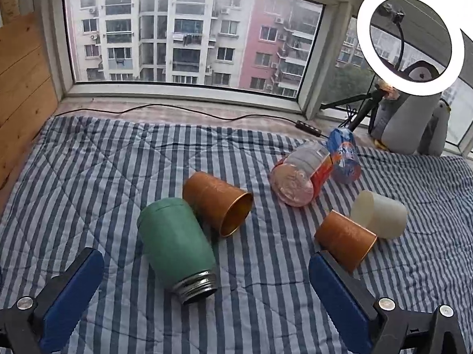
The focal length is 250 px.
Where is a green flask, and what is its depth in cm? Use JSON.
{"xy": [176, 250], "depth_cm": 26.4}
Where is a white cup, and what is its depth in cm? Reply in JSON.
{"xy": [379, 214], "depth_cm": 32.6}
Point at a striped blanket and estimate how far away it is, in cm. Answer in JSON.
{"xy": [125, 176], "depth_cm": 41.0}
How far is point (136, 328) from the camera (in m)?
0.250
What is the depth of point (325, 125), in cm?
61.7
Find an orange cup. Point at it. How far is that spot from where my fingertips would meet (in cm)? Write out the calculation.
Where the fingertips would meet: pixel (206, 241), depth ≈ 13.1 cm
Orange cup: pixel (217, 202), depth ≈ 32.2 cm
Forward = object depth - fingertip depth = 32.2 - 13.1 = 19.1 cm
Right of the fingertips ≈ 1.4 cm
Down from the fingertips ≈ -0.1 cm
Straight-line distance = √(forward² + right² + down²) = √(19.1² + 1.4² + (-0.1)²) = 19.2 cm
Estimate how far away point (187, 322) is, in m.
0.264
